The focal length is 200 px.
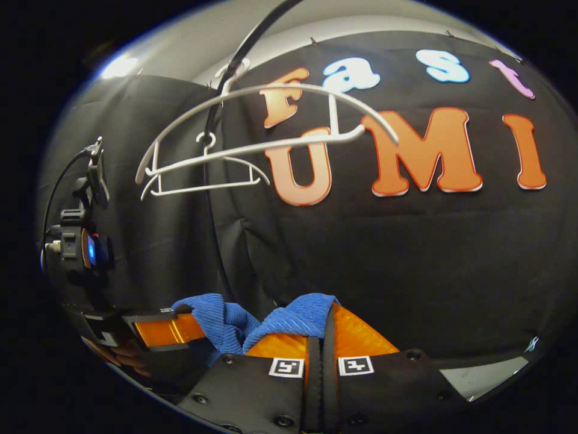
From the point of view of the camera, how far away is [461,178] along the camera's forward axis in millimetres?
383

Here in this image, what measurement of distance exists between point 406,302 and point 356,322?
692mm

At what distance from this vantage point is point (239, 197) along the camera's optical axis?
96.8 cm

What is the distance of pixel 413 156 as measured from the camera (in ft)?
1.524

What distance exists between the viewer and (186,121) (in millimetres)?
911

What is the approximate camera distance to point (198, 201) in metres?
0.927

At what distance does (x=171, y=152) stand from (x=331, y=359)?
1172mm

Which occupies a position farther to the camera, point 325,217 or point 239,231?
point 239,231

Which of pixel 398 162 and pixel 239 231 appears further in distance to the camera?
pixel 239 231

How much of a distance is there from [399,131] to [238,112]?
0.727 m

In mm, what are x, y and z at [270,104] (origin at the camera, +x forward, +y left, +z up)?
(723, 101, 558)

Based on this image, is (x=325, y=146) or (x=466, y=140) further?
(x=325, y=146)

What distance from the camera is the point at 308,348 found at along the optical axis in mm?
76

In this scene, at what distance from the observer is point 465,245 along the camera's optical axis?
0.406 metres

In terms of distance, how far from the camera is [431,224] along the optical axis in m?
0.478

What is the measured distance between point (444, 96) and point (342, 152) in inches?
17.43

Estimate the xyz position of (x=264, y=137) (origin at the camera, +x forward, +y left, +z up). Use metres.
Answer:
(0.754, 0.115, 0.376)

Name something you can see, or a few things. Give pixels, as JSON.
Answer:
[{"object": "bare white hangers", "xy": [244, 144]}]
